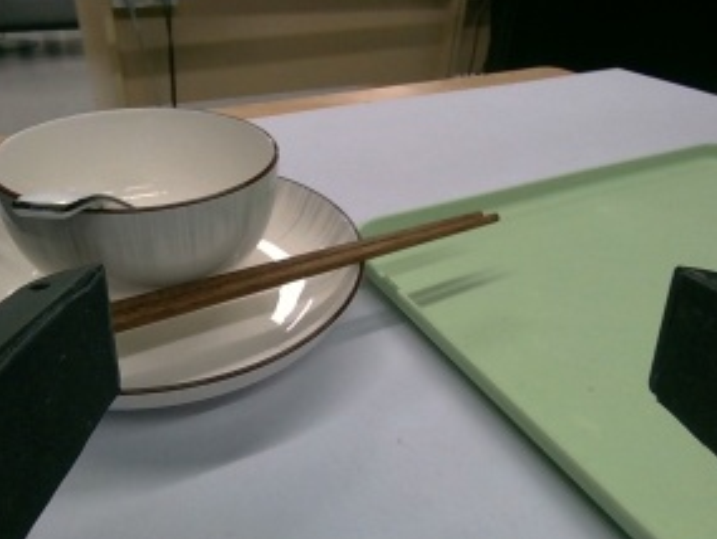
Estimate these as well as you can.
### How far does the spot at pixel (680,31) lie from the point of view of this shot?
Somewhere near 113.0 centimetres.

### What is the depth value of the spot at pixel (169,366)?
The camera is 21.9 centimetres from the spot at pixel (169,366).

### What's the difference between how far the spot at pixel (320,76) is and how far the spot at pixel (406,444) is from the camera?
The spot at pixel (320,76) sits 162.3 centimetres further back.

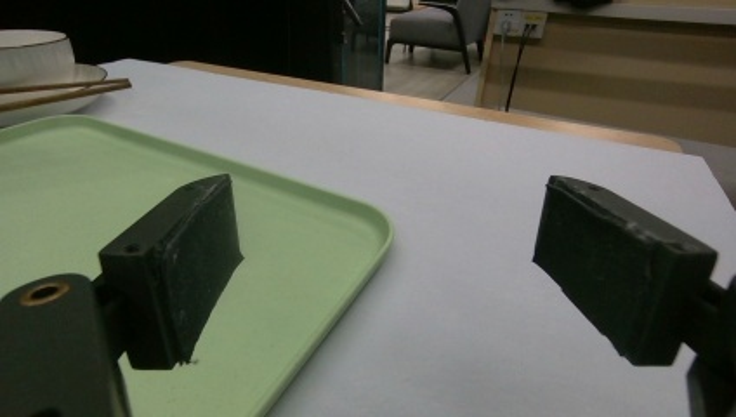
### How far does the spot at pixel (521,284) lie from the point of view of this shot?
Somewhere near 20.6 centimetres.

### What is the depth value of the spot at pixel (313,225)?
The camera is 24.5 centimetres from the spot at pixel (313,225).

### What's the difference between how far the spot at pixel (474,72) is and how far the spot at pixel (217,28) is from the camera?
The spot at pixel (474,72) sits 172.8 centimetres further back.

